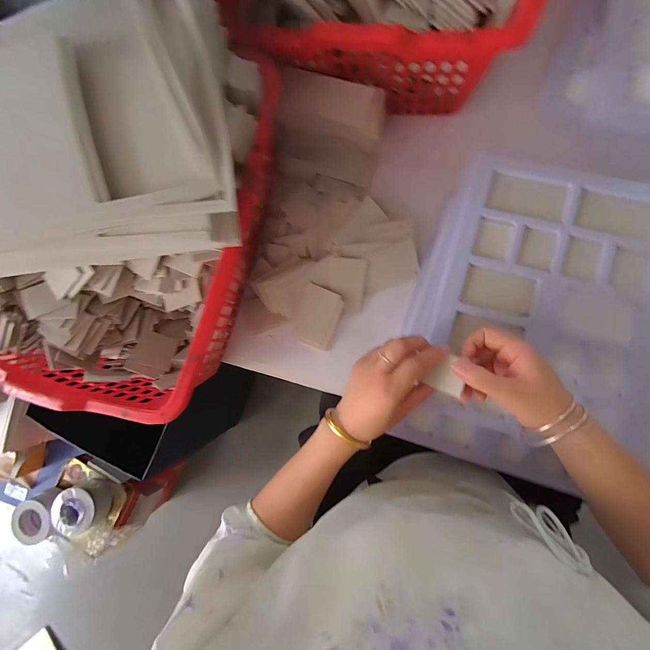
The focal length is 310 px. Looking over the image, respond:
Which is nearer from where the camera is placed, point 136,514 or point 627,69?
point 627,69

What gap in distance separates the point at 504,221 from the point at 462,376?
0.230m

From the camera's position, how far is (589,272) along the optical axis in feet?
1.277

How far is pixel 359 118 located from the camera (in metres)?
0.432

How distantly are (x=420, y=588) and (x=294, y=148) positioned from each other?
560 millimetres

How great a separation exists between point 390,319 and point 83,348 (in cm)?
45.4

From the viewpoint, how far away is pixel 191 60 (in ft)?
0.992

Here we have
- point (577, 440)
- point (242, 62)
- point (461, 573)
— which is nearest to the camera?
point (461, 573)

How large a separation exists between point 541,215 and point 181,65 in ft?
1.477

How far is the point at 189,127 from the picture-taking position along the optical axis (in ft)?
0.986

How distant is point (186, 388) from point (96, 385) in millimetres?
151

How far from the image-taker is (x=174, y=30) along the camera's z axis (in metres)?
0.302

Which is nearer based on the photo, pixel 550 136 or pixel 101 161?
pixel 101 161

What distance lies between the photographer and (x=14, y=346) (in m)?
0.414

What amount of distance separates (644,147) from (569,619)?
56.3 cm

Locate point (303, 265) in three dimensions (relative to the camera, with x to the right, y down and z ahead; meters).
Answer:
(-0.034, -0.093, 0.485)

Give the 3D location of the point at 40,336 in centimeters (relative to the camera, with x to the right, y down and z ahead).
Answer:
(-39.7, 1.5, 43.3)

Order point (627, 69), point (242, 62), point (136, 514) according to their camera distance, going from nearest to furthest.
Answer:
point (242, 62)
point (627, 69)
point (136, 514)

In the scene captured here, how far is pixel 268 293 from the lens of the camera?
49.5 centimetres

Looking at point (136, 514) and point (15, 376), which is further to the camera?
point (136, 514)

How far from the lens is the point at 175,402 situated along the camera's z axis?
0.355 meters

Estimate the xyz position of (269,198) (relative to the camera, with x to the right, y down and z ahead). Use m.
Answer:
(-0.095, -0.216, 0.530)

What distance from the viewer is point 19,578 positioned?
1.353m
